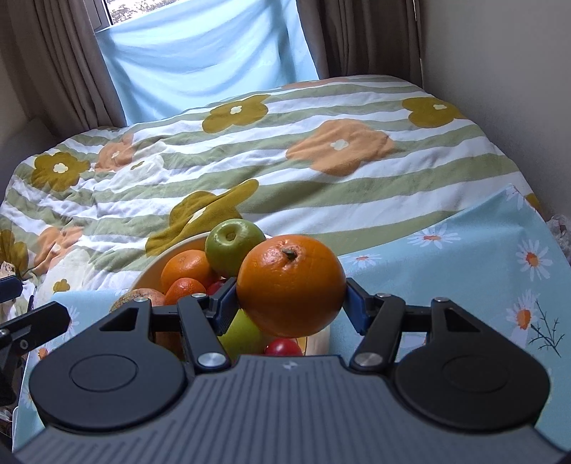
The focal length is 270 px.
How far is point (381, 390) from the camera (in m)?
0.046
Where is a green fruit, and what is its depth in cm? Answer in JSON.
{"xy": [242, 339], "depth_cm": 17.0}
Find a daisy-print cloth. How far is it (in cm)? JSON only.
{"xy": [494, 256], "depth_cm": 21.4}
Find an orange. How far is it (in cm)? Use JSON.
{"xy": [290, 286], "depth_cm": 11.2}
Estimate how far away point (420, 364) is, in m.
0.051
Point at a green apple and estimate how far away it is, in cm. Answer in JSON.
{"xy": [231, 240], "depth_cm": 20.7}
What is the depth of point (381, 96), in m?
0.882
